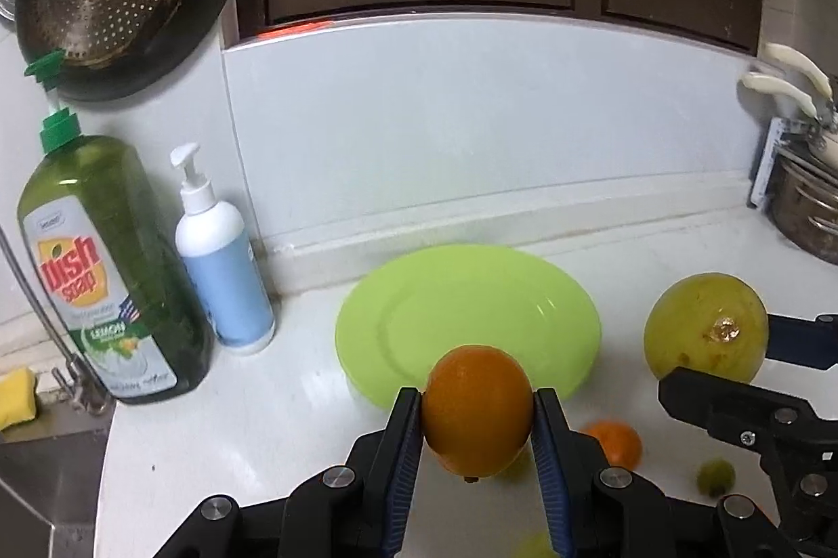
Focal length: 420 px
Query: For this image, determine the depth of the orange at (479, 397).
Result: 10.3 cm
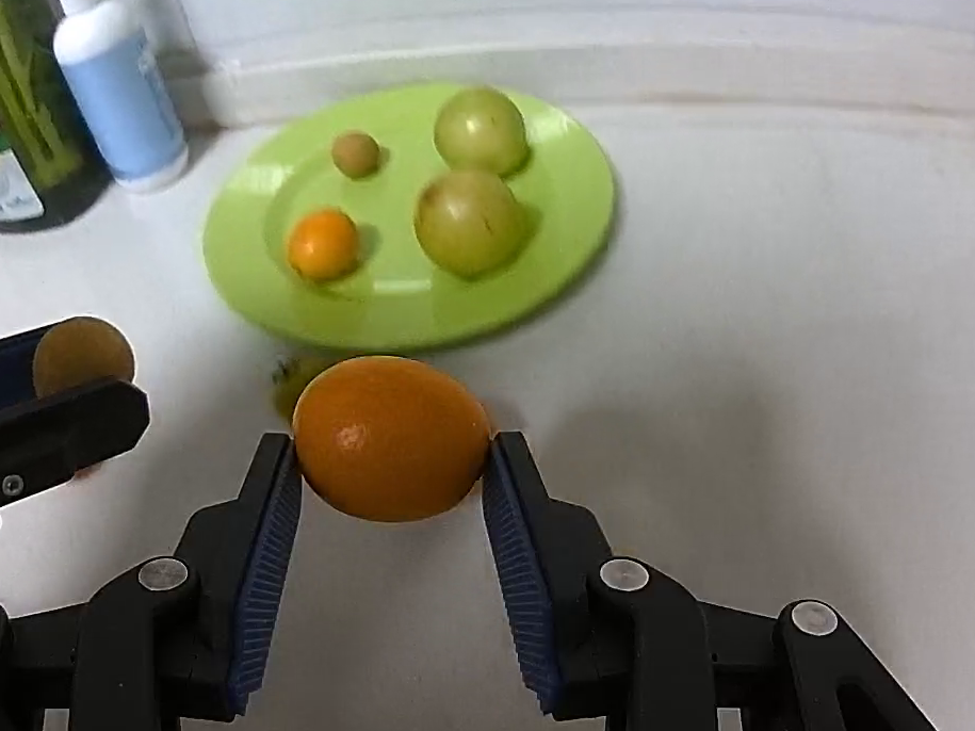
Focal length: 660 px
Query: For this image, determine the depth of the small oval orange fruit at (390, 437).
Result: 10.7 cm
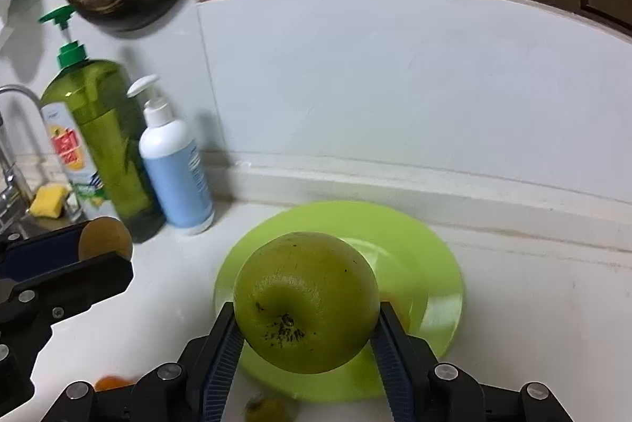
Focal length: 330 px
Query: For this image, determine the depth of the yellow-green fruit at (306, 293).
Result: 9.1 cm
